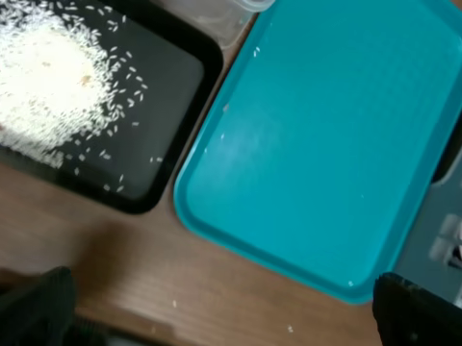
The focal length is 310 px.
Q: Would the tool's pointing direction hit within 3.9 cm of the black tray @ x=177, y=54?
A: no
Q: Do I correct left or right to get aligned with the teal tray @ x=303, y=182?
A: right
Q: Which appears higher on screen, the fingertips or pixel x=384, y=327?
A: the fingertips
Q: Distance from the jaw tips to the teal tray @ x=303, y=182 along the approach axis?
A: 265 mm
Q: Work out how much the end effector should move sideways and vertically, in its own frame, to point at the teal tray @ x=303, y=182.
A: right by 93 mm, down by 103 mm
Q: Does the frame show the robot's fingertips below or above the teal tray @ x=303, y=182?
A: below
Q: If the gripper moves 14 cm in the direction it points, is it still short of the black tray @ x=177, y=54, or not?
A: yes
